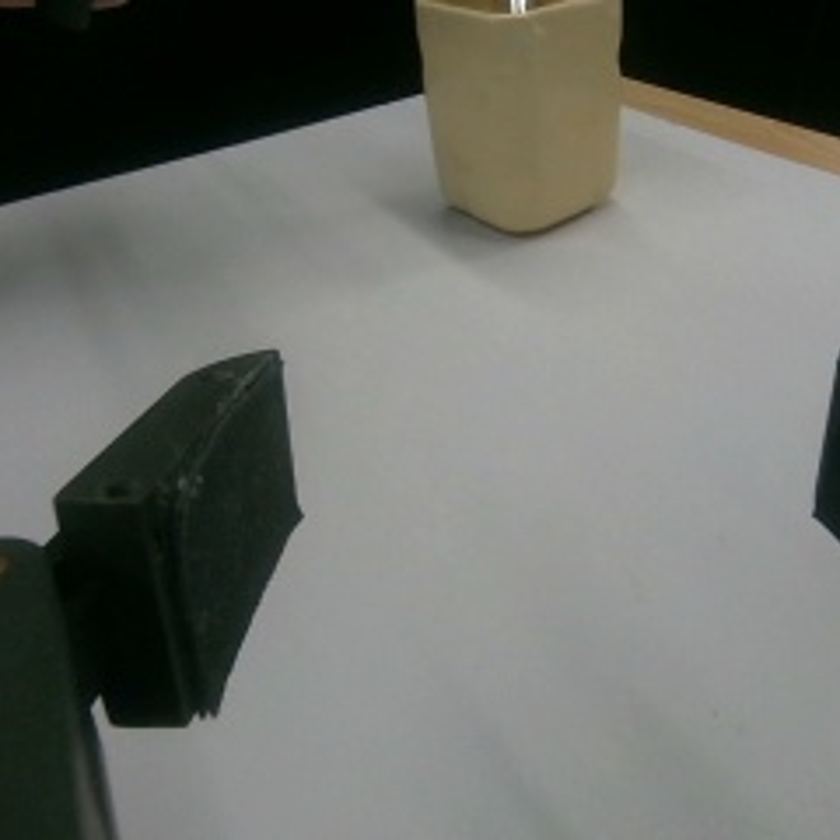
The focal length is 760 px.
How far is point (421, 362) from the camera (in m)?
0.33
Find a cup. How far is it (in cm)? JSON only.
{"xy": [523, 82], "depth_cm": 35.5}
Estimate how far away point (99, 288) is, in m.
0.40
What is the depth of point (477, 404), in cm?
30.0
